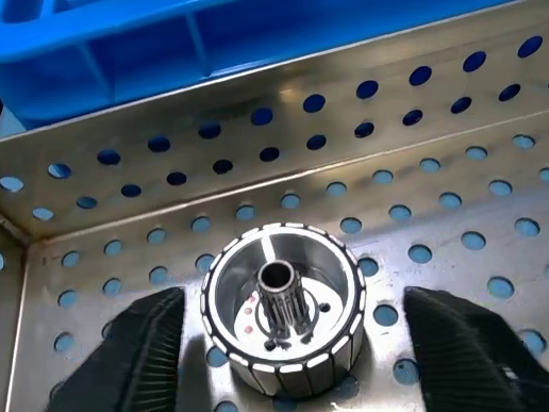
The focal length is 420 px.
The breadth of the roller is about 3 cm.
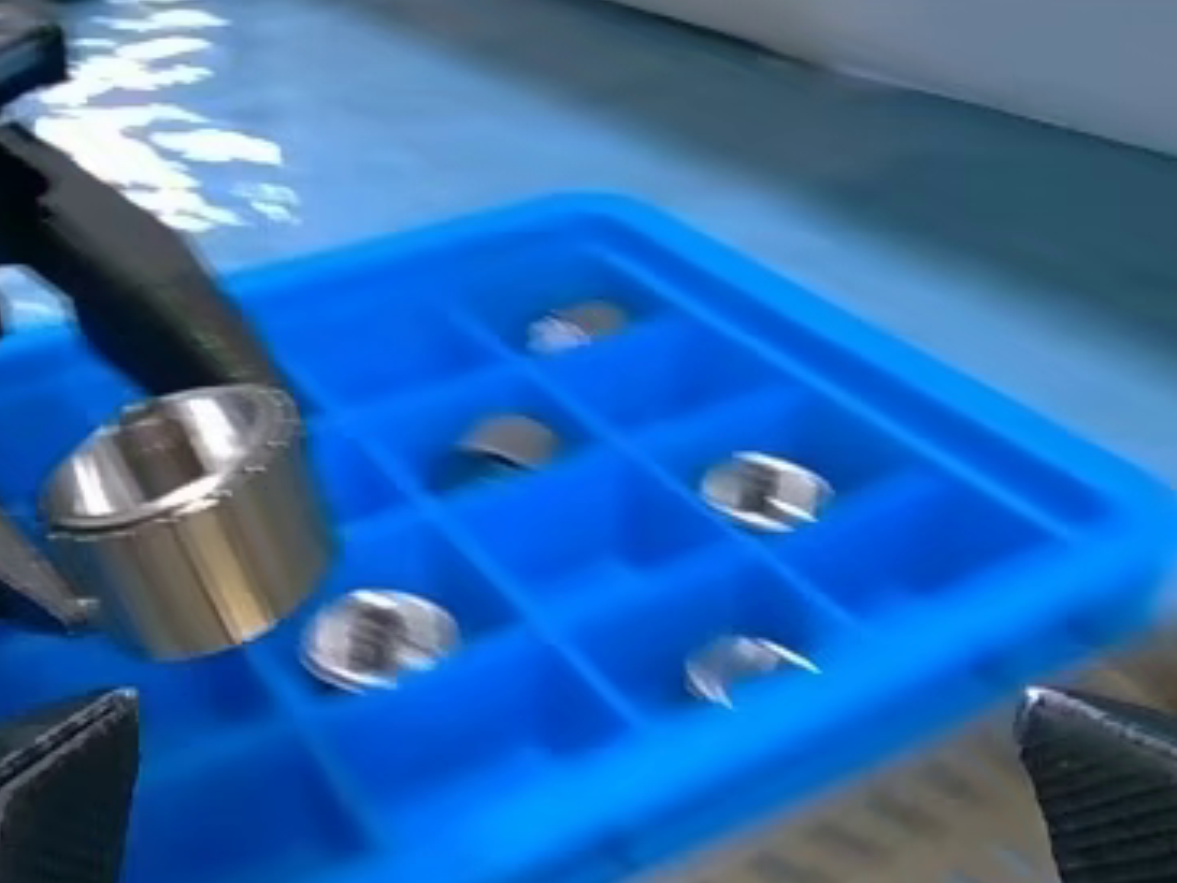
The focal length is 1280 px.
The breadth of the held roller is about 3 cm.
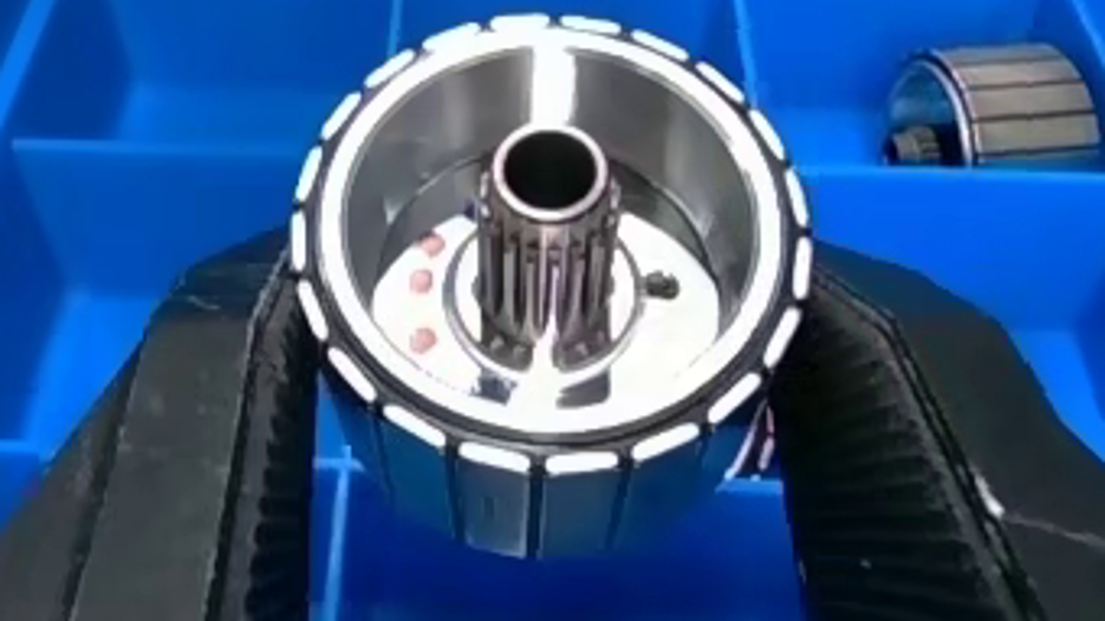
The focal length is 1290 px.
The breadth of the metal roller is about 3 cm.
